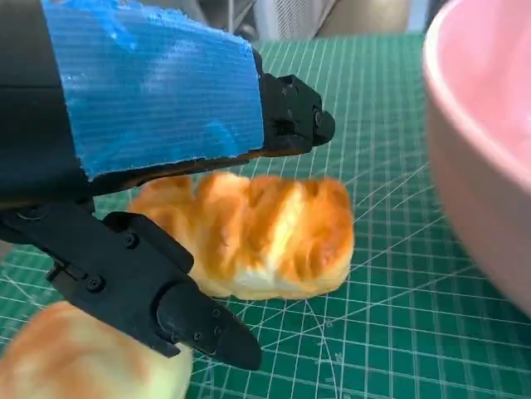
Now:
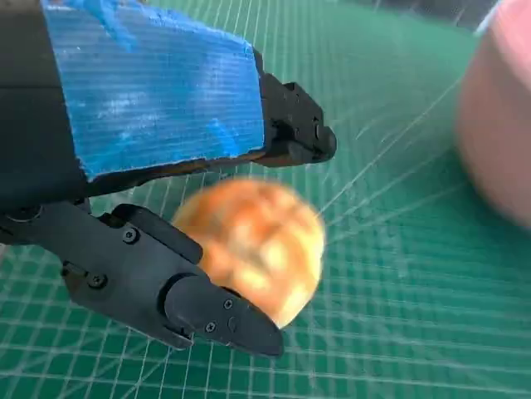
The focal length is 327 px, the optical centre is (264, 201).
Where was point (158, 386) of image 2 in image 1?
out of view
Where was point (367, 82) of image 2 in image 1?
[346, 139]
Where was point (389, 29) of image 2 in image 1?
[397, 66]
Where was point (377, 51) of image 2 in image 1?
[372, 98]
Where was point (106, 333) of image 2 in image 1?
out of view
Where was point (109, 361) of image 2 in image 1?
out of view
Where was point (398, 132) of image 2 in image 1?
[373, 200]
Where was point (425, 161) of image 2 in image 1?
[405, 239]
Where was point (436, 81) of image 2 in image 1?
hidden
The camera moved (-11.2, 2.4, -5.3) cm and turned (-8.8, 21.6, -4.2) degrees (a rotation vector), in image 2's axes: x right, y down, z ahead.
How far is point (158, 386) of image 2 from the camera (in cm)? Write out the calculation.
Same point in image 1: out of view, so can't triangulate
Depth by eye: about 13.4 cm
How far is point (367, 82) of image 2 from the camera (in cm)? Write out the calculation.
Same point in image 1: (346, 139)
Lens distortion: small
With the camera's turn undone = (346, 139) rotated by (8.8, -21.6, 4.2) degrees = (228, 89)
Parallax in x = 228 - 367 = -139 px
Pixels from centre = 228 - 264 = -36 px
Depth = (focal length * move right - pixels from centre * move ahead) / parallax = (327 * (-11.2) - (-36) * (-5.3)) / (-139) = (-3662.4 - 190.8) / (-139) = -3853.2 / (-139) = 27.7 cm
